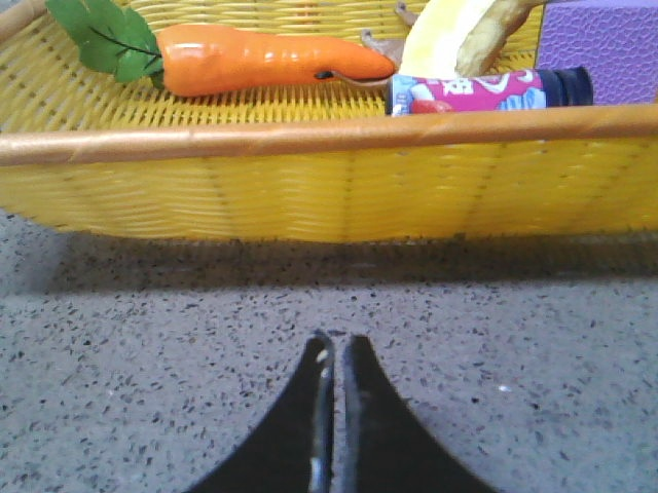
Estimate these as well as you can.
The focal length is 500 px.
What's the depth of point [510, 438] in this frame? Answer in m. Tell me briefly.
Somewhere near 0.147 m.

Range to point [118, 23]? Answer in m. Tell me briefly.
Roughly 0.300 m from the viewpoint.

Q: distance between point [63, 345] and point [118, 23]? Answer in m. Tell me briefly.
Straight line: 0.209 m.

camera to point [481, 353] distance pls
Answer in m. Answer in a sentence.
The depth is 0.170 m.

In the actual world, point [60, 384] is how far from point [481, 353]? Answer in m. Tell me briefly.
Approximately 0.137 m.

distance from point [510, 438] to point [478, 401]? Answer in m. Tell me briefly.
0.014 m or so.

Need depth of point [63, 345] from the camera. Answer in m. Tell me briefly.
Maybe 0.174 m.

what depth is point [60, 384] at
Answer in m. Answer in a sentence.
Point [60, 384] sits about 0.161 m away.

